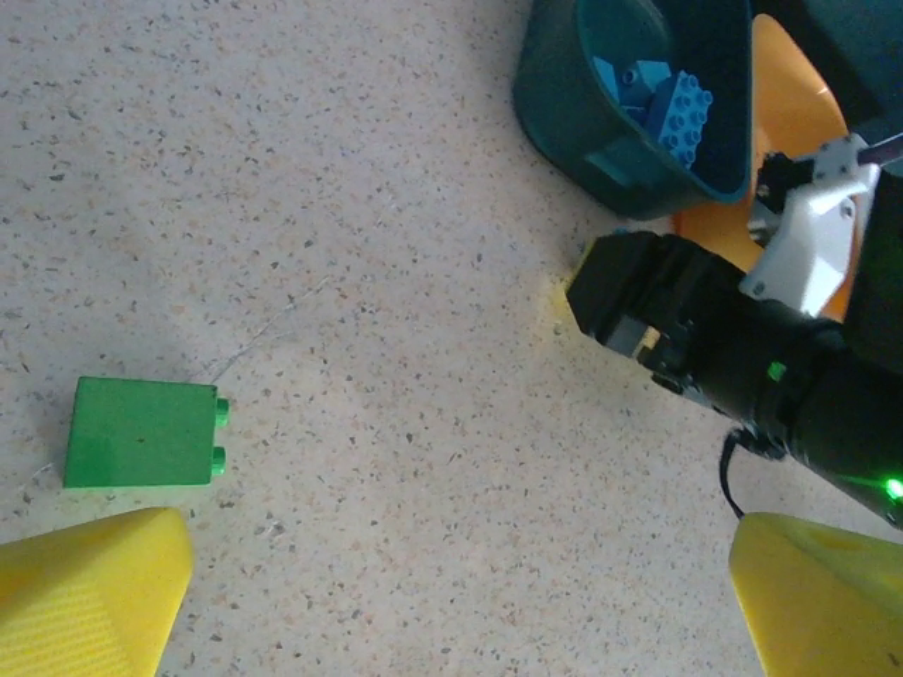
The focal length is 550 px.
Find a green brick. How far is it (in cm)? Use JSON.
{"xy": [138, 433], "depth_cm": 16.1}
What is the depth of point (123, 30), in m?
0.214
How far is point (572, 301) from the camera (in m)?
0.293
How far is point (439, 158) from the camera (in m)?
0.294
